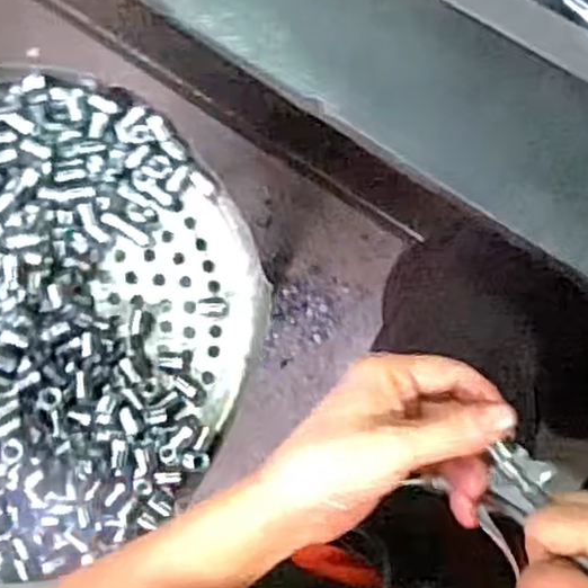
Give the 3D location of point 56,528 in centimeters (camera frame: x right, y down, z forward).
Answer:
(-17.3, 17.4, 58.5)

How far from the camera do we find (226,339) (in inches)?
25.33

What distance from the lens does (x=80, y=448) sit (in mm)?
589

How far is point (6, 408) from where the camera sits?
0.571 metres

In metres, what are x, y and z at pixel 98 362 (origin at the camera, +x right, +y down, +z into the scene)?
(-0.148, 0.055, 0.621)

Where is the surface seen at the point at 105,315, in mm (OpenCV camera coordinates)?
(-149, 20, 653)

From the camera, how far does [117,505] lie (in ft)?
1.915

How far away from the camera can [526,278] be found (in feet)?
1.814

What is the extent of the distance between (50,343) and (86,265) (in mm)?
72

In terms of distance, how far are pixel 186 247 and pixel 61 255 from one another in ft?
0.316

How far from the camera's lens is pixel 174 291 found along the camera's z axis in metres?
0.657

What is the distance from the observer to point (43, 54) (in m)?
1.139

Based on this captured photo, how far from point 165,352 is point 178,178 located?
13.8 cm

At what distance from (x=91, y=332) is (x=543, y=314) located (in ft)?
1.113

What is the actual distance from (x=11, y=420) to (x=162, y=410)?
108mm

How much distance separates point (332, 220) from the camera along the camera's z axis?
3.475 feet

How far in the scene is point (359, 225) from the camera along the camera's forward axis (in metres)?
1.054
